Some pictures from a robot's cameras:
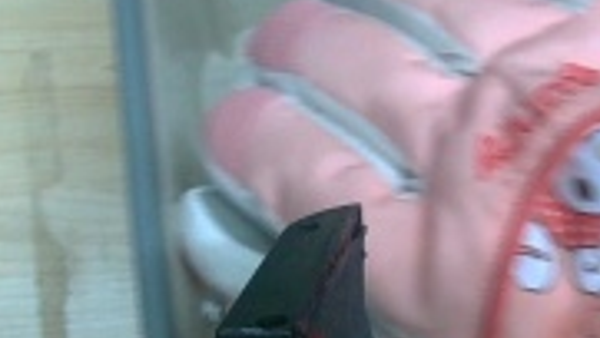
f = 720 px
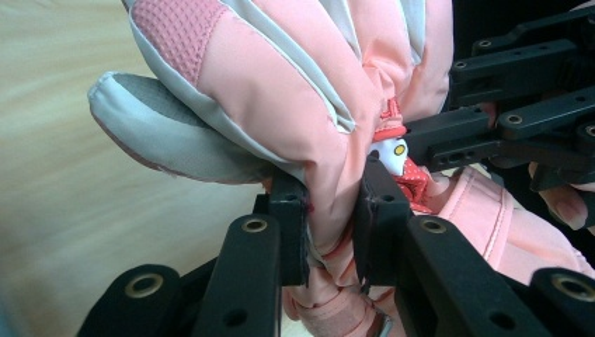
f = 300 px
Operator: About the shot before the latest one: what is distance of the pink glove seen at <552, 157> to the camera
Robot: ~12.6 cm
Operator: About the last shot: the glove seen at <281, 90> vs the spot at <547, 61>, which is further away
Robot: The spot at <547, 61>
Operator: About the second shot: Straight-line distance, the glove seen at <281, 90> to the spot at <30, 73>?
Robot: ~31.2 cm
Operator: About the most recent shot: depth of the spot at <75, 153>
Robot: ~24.8 cm
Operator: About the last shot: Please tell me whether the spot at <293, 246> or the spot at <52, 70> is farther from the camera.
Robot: The spot at <52, 70>
